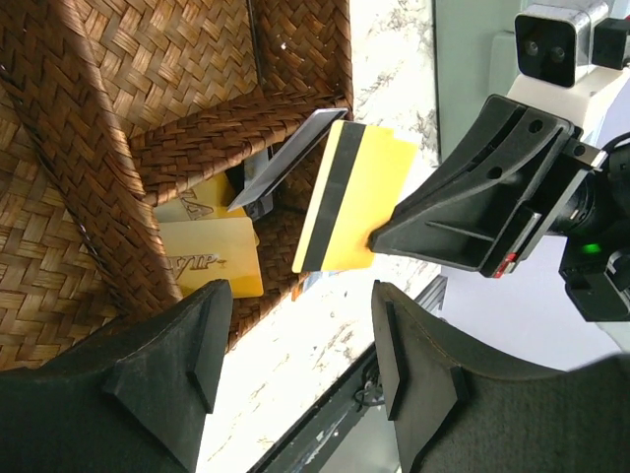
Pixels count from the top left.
Depth estimate for the point at column 135, row 157, please.
Approximately 7.4 inches.

The point at column 138, row 33 is less than 4.1 inches from camera, true?
No.

Taking the point at column 297, row 346 as the reference, how far behind it is the point at column 468, row 321 in depth?
Approximately 20.2 inches.

